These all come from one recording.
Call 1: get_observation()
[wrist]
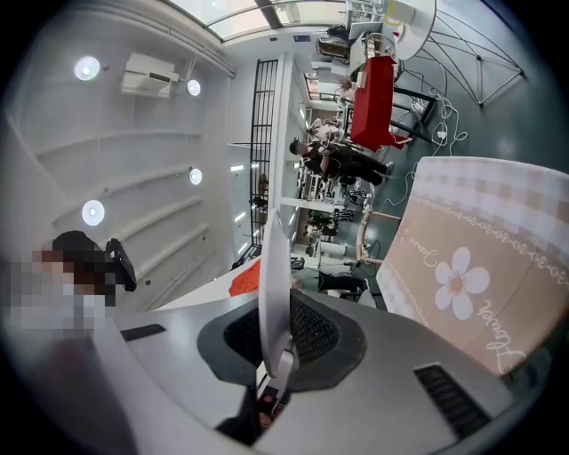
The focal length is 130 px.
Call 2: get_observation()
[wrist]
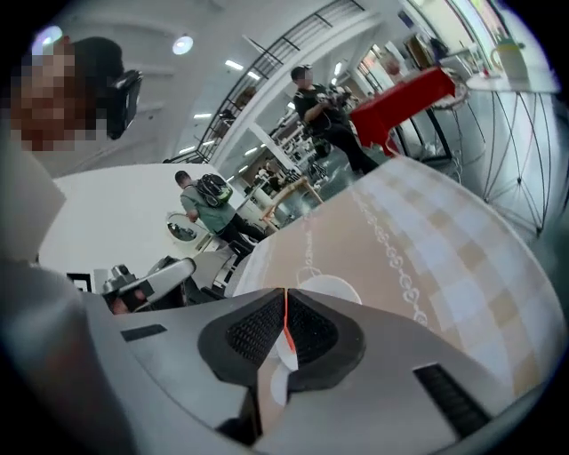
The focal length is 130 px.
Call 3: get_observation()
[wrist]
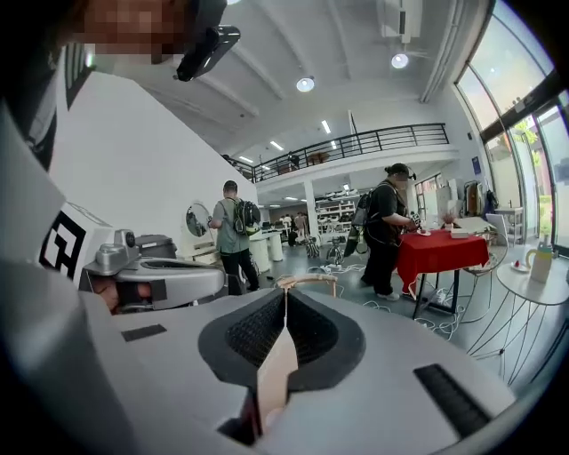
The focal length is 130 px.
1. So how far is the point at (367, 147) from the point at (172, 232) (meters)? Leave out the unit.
5.73
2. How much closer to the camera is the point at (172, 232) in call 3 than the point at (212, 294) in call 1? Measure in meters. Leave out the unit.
0.72
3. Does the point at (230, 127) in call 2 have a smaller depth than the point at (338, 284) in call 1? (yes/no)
No.
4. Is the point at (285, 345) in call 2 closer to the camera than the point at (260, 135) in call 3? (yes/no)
Yes.
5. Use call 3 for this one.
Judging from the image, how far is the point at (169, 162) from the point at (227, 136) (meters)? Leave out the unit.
6.53
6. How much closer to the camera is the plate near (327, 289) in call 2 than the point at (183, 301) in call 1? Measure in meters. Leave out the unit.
1.92
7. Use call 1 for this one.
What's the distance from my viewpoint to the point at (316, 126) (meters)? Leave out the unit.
3.03
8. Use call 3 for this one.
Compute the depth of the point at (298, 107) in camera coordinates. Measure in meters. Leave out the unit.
4.78
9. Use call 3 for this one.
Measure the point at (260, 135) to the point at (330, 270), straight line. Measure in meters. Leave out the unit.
6.64
